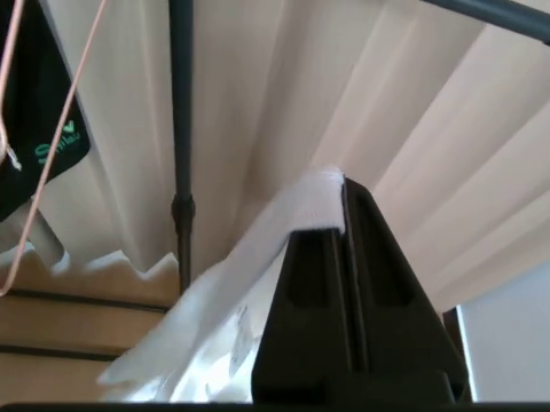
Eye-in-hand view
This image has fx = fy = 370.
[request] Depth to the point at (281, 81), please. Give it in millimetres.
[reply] I'd estimate 636 mm.
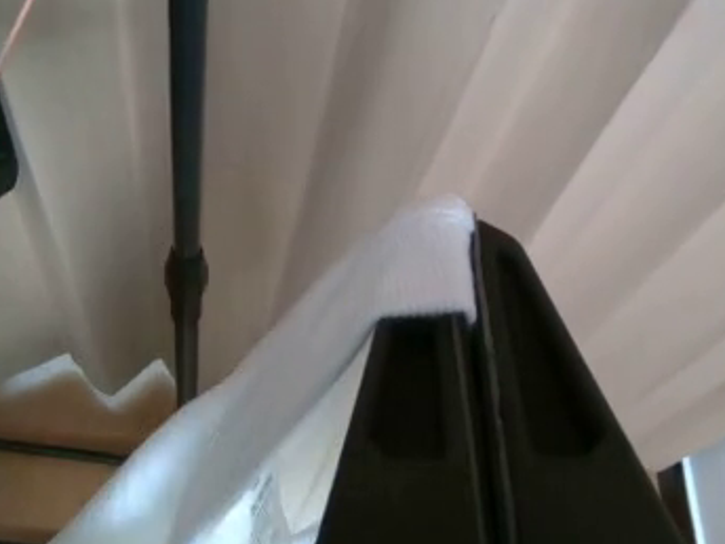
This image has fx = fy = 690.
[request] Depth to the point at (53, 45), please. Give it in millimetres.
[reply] I'd estimate 636 mm.
